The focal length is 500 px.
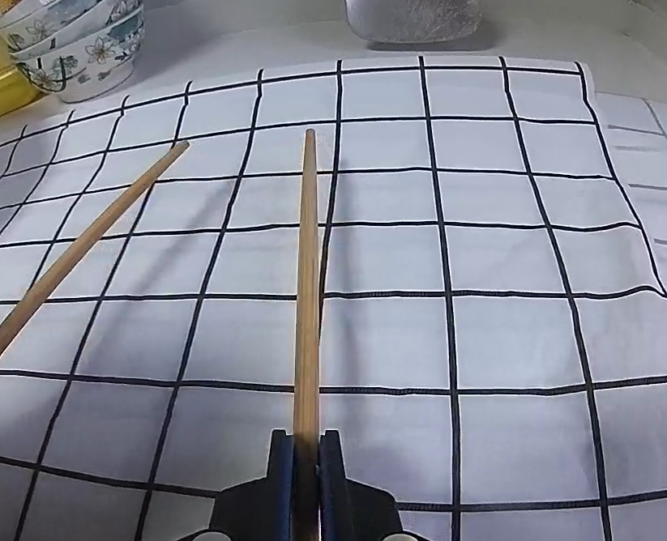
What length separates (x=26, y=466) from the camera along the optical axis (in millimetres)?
144

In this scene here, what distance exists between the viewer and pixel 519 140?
23.9cm

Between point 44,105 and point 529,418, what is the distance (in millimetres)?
433

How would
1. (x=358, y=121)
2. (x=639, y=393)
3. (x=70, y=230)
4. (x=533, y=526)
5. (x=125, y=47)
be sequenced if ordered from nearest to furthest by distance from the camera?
1. (x=533, y=526)
2. (x=639, y=393)
3. (x=70, y=230)
4. (x=358, y=121)
5. (x=125, y=47)

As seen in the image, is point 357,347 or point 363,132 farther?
point 363,132

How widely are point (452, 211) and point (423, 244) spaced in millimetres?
25

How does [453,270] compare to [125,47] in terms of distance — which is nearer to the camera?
[453,270]

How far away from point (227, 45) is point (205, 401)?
12.94 inches

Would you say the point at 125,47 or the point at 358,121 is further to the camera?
the point at 125,47

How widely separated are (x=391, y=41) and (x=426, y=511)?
0.312 meters

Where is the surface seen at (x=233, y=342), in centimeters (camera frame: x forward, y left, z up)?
(17.5, 3.6, -2.5)

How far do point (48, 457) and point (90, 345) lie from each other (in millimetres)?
49

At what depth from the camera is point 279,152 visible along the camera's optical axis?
253mm

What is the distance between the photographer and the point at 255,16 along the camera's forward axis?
394mm

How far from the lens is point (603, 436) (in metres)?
0.135

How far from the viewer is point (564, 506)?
0.123 metres

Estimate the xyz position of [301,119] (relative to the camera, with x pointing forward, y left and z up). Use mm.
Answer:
(264, 16, 83)

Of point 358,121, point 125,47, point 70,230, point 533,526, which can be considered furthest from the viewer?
point 125,47

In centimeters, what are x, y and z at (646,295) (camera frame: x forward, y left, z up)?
(16.4, -12.0, -0.6)

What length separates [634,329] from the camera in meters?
0.156

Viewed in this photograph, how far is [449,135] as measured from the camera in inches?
9.65

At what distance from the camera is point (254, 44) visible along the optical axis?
378mm

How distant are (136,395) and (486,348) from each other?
12.3cm
